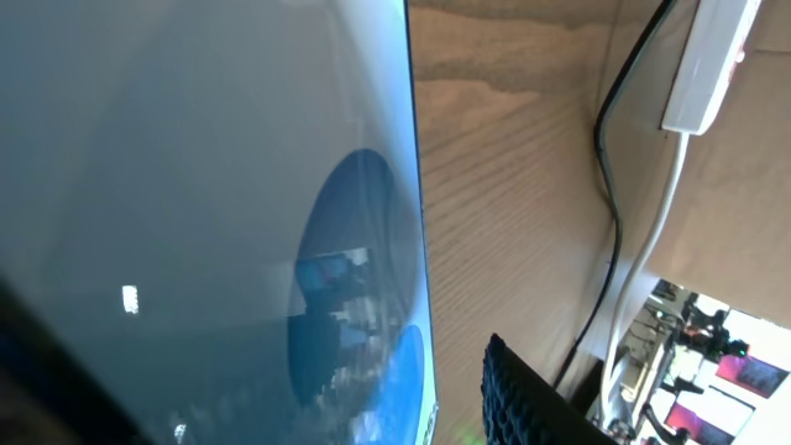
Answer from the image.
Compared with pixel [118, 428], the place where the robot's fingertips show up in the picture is higher.
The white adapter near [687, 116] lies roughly 295 mm from the fingertips.
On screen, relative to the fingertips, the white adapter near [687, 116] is higher.
